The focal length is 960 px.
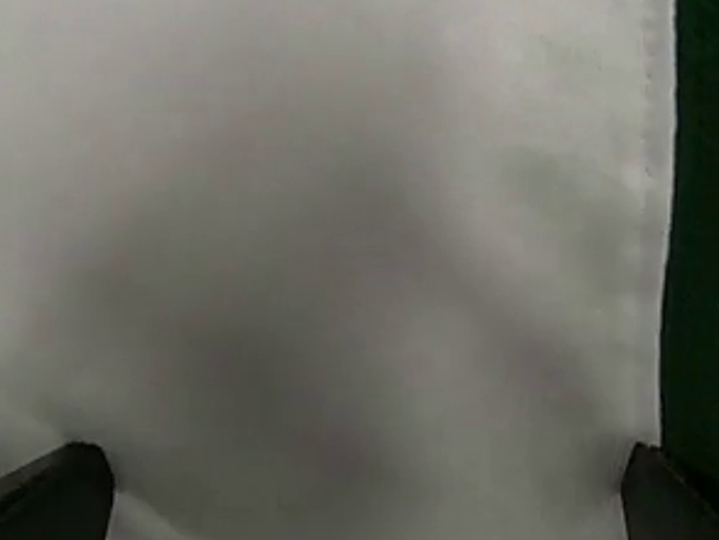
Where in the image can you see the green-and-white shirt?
(354,126)

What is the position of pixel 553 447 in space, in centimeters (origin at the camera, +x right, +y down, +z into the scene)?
(3.0, 2.8, 14.7)

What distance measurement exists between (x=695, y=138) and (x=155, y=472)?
0.314ft

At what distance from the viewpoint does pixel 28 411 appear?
15.0 cm

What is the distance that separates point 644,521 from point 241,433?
0.204 ft

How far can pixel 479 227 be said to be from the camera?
13.5 centimetres

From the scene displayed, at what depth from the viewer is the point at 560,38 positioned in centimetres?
12.7

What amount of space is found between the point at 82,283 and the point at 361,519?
5.7 cm

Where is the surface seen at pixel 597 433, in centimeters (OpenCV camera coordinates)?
(3.7, 2.5, 14.6)

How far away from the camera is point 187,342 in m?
0.143

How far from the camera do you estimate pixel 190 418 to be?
148 millimetres

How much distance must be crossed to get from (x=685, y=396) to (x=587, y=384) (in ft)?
0.049

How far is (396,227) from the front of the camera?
5.35 inches

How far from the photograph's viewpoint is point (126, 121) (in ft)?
0.429

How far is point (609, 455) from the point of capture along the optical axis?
0.147 meters
